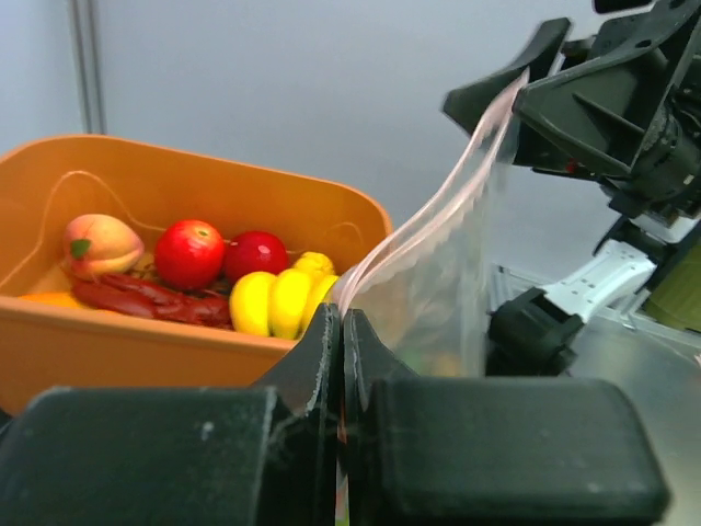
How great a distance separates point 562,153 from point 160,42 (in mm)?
683

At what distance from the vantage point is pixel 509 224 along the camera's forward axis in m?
0.744

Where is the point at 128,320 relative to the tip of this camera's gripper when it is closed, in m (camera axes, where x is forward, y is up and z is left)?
(0.131, -0.018, 0.143)

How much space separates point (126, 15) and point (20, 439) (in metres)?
0.844

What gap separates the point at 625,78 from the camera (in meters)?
0.229

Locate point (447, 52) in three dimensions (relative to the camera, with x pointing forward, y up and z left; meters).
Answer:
(0.618, 0.309, -0.139)

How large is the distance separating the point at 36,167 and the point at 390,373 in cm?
48.8

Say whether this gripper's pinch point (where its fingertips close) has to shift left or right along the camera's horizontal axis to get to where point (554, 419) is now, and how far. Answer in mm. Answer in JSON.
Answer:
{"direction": "right", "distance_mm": 19}

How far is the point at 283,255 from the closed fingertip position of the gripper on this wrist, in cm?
37.6

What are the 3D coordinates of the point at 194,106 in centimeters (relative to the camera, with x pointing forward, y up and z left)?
(74.1, 27.5, 27.2)

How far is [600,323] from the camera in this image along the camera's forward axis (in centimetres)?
71.6

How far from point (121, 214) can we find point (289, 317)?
293mm

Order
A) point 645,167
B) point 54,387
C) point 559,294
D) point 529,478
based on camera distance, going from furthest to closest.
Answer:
1. point 559,294
2. point 54,387
3. point 645,167
4. point 529,478

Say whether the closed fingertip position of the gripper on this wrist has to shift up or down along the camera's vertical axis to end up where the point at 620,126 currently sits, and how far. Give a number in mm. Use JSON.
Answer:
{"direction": "up", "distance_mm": 93}

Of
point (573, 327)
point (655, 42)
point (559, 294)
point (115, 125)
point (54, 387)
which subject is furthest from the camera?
point (115, 125)

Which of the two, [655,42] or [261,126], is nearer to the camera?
[655,42]

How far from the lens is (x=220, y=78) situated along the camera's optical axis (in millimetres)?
705

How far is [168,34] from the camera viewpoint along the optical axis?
2.253 ft

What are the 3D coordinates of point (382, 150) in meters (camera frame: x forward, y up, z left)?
(0.712, 0.190, -0.052)

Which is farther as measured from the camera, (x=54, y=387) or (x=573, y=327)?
(x=573, y=327)

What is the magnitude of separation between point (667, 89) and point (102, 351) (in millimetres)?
385

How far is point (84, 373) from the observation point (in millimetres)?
321

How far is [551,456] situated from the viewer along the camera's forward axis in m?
0.031

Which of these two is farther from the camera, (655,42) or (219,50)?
(219,50)

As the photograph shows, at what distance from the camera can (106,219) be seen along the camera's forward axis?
47.2cm

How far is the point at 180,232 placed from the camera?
482 millimetres

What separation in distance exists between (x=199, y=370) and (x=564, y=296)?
1.252 feet
